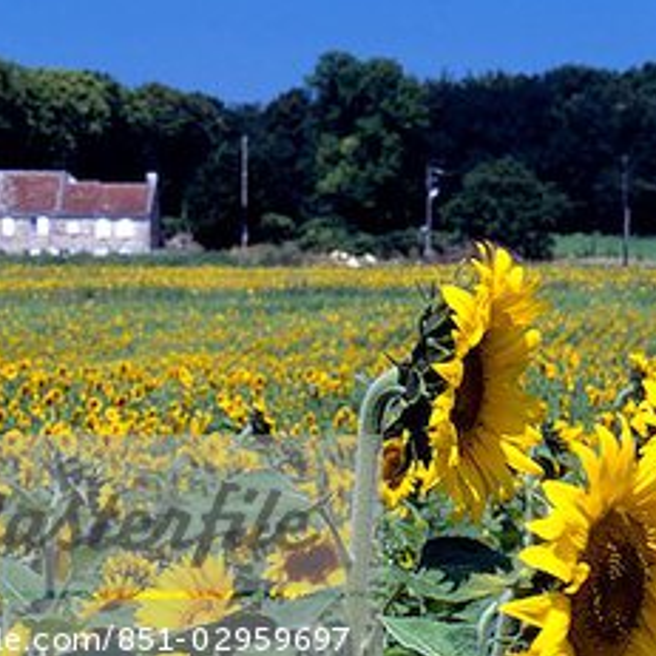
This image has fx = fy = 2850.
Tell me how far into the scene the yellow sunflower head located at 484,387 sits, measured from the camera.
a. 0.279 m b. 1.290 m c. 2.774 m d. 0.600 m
c

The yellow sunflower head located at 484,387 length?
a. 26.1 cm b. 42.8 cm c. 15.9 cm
a

